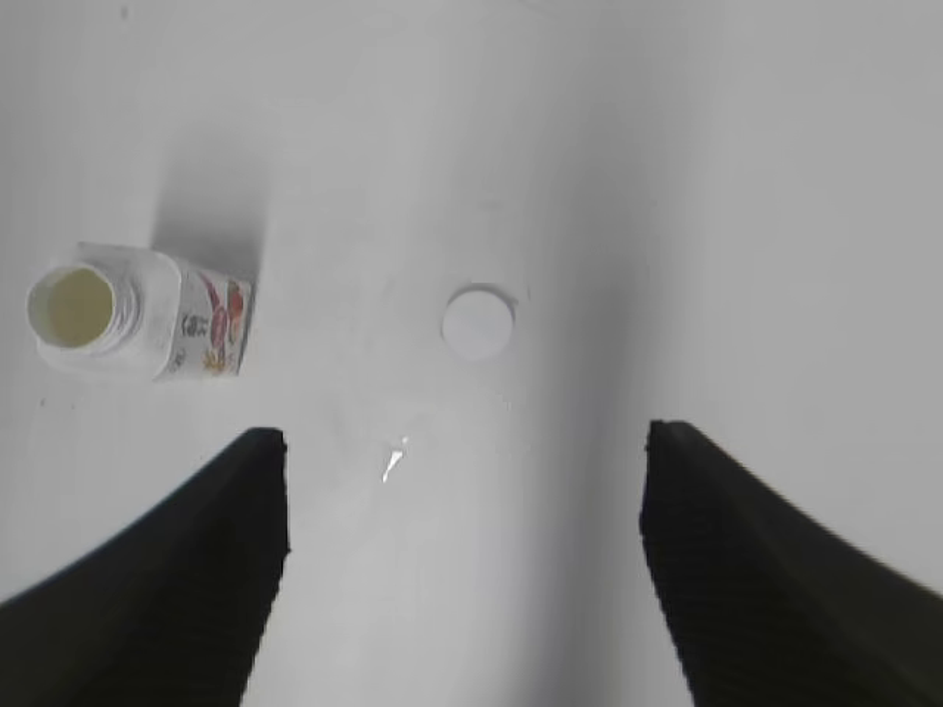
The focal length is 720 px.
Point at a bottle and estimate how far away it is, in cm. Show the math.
Position in the image: (140, 312)
Edges: (130, 378), (147, 249)
Size in the image = sqrt((147 - 130)**2 + (378 - 249)**2) = 130 px
Actual size ~ 5.5 cm
Distance from the camera = focal length * actual size / size in the image = 720 * 5.5 / 130 = 30.5 cm
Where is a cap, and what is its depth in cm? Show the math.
Position in the image: (482, 323)
Edges: (465, 358), (490, 282)
Size in the image = sqrt((490 - 465)**2 + (358 - 282)**2) = 80 px
Actual size ~ 4.4 cm
Distance from the camera = focal length * actual size / size in the image = 720 * 4.4 / 80 = 39.6 cm
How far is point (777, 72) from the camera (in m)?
0.40
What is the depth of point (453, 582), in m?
0.40
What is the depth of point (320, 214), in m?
0.40
